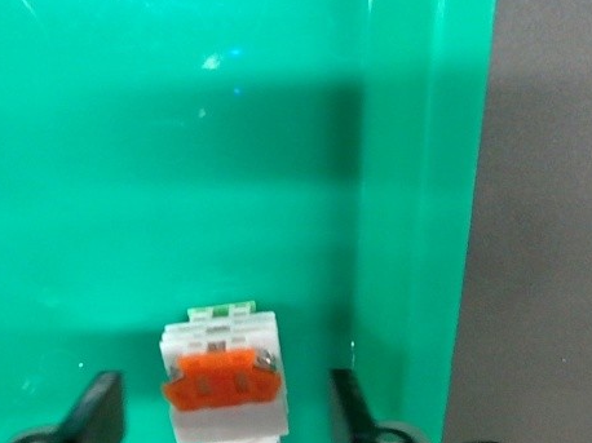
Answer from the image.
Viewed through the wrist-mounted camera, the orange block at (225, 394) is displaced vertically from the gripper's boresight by 11 millimetres up.
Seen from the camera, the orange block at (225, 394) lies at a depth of 154 millimetres.
